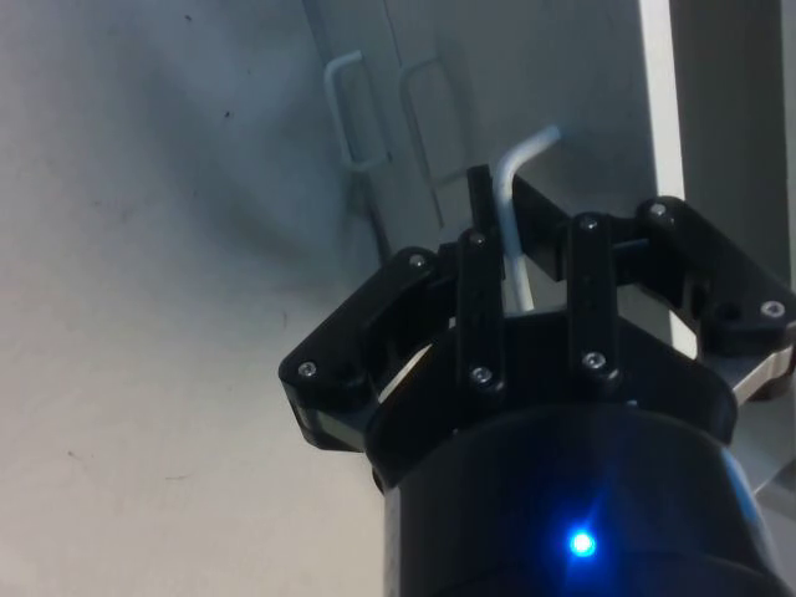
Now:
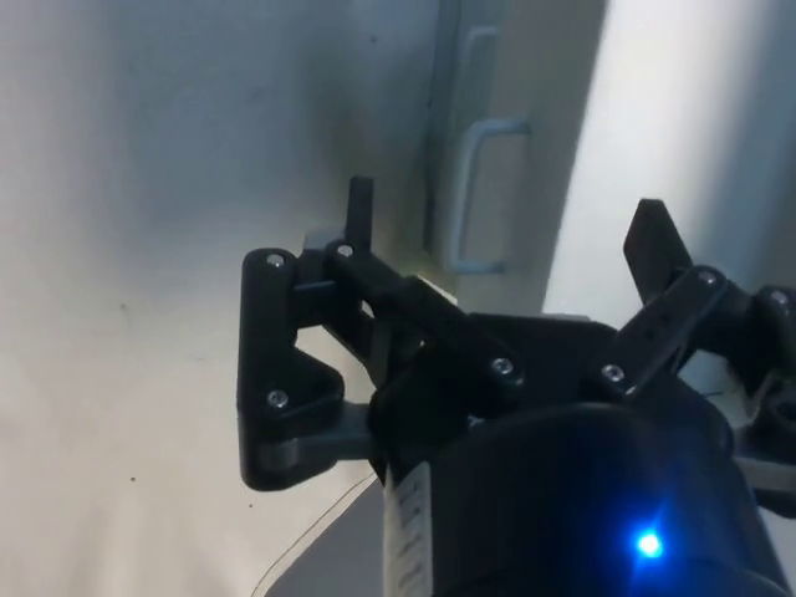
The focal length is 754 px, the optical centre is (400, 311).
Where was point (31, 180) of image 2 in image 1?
out of view
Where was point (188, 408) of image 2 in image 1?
[188, 526]
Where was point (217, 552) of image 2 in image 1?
out of view
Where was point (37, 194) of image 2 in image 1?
out of view
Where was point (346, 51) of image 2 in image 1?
[208, 135]
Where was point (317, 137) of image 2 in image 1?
[214, 228]
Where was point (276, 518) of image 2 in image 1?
out of view
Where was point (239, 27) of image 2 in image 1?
[73, 159]
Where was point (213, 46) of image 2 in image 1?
[52, 187]
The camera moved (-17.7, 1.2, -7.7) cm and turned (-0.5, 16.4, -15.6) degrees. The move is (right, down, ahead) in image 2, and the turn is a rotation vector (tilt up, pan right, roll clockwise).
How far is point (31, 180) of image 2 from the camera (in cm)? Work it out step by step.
Same point in image 1: out of view, so can't triangulate
Depth ≈ 40.8 cm
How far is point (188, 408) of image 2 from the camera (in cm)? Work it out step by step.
Same point in image 1: (188, 526)
Lens distortion: small
Corrected for the turn = (188, 526) rotated by (0.5, -16.4, 15.6) degrees = (-130, 444)
Disparity in x = -130 - 188 = -318 px
Pixels from centre = -130 - 400 = -530 px
Depth = (focal length × move right - pixels from centre × move ahead) / disparity = (754 × (-17.7) - (-530) × (-7.7)) / (-318) = (-13345.8 - 4081) / (-318) = -17426.8 / (-318) = 54.8 cm
